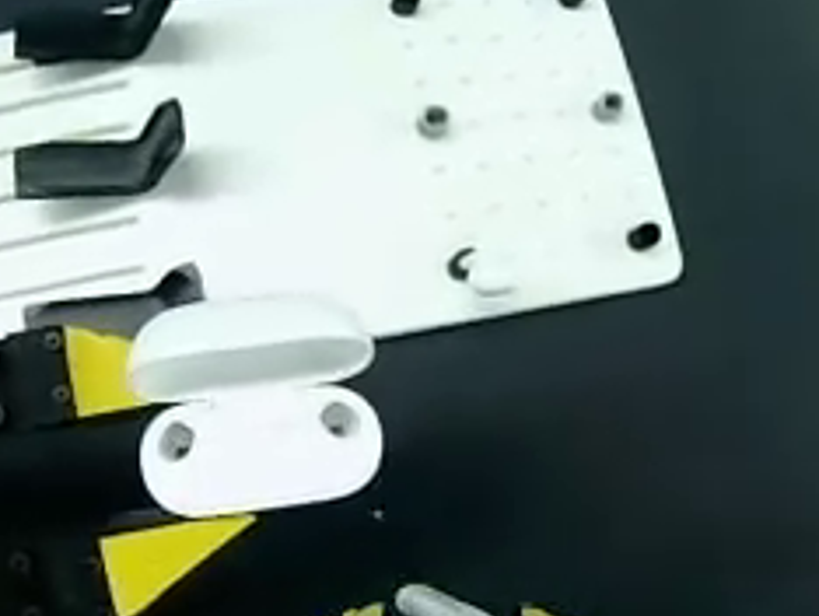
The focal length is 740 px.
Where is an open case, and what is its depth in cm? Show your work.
Position in the image: (260, 446)
Edge pixels: (162, 415), (353, 394)
Size in the image = √((353 − 162)² + (415 − 394)²) = 192 px
True size ≈ 3.9 cm
Distance from the camera = focal length × true size ÷ size in the image = 740 × 3.9 ÷ 192 = 15.0 cm
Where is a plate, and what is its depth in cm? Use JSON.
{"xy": [376, 138], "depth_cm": 28.9}
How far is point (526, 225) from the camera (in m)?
0.299
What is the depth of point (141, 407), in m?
0.145
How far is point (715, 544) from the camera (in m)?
0.308
